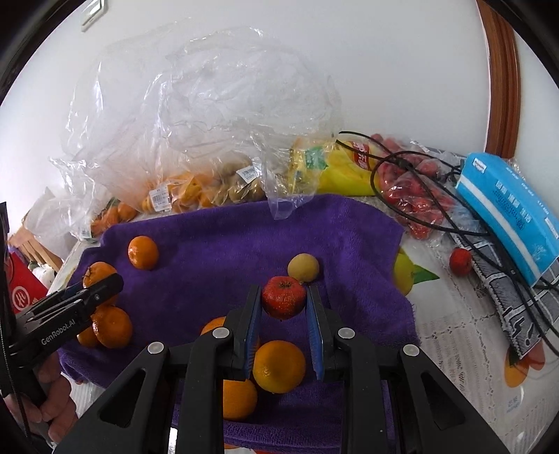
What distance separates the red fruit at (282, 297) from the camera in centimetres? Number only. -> 11
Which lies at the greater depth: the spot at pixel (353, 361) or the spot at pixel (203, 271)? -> spot at pixel (203, 271)
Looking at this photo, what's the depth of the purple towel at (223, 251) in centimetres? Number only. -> 22
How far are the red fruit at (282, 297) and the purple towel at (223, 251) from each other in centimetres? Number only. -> 13
